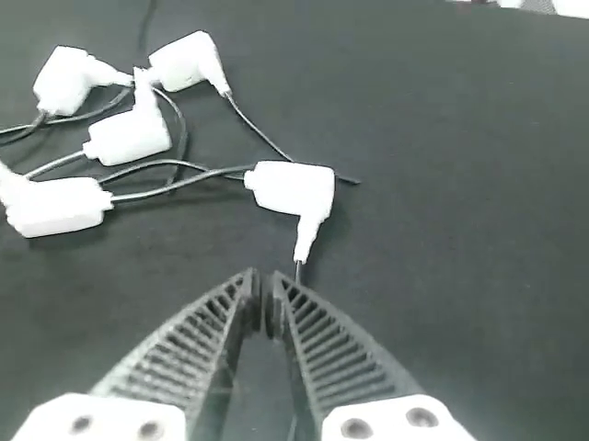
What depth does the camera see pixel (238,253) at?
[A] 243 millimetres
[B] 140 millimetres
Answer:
A
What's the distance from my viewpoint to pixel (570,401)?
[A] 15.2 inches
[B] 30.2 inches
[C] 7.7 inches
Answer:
C
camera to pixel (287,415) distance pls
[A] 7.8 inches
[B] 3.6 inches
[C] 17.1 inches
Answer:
A
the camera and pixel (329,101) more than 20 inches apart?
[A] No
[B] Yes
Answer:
A
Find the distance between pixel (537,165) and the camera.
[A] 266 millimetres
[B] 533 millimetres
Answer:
A
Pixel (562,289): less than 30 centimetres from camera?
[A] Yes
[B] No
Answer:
A
